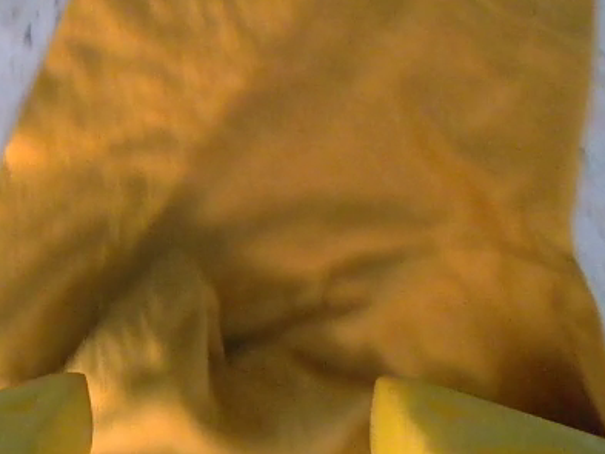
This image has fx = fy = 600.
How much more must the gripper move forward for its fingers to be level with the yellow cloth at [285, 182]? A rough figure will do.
10 cm

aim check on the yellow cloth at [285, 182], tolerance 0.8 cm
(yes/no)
no

